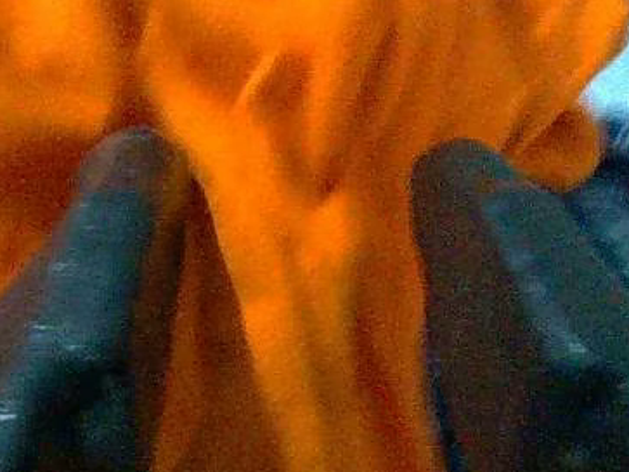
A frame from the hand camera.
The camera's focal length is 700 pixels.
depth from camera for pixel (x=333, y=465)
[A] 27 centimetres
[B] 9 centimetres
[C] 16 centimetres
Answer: B
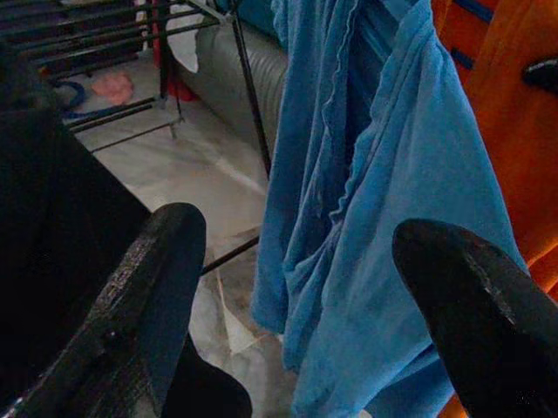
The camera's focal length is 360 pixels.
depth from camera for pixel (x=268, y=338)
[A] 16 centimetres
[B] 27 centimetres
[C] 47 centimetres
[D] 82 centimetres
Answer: D
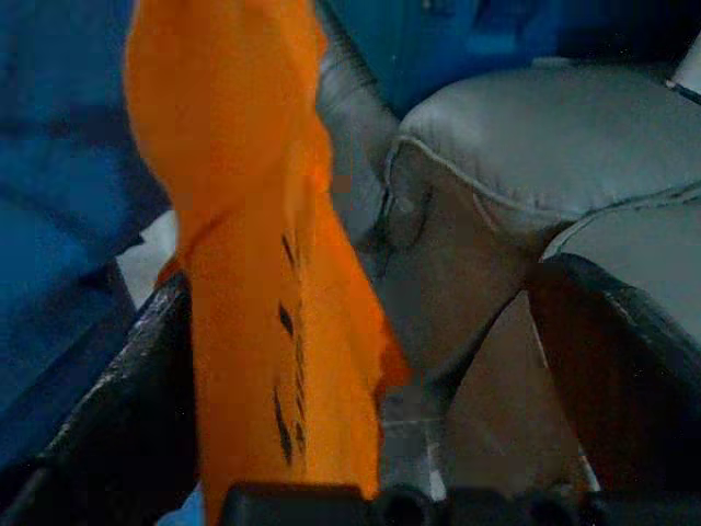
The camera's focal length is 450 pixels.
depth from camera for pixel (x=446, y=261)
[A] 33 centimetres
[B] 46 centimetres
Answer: B
